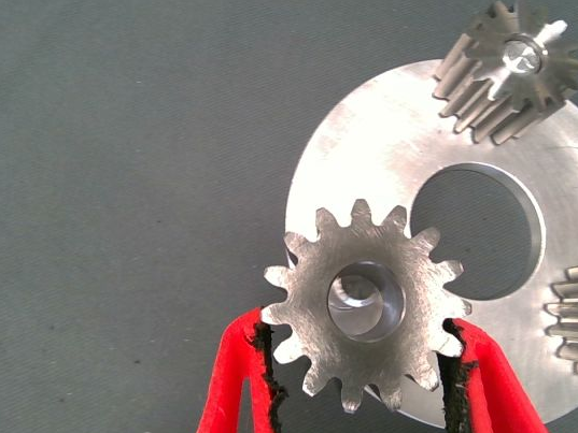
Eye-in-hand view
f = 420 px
nearest to cam (the point at 129,24|the point at 529,51): the point at 529,51
nearest to cam (the point at 124,102|the point at 544,66): the point at 544,66
camera-to-point at 150,272 distance: 14.0 cm
real distance the point at 124,102 to the point at 129,24: 3.2 cm
the point at 100,186 z-depth: 14.6 cm
the point at 247,161 distance to camera: 15.1 cm
Euclidean the point at 247,161–the point at 529,51: 10.0 cm
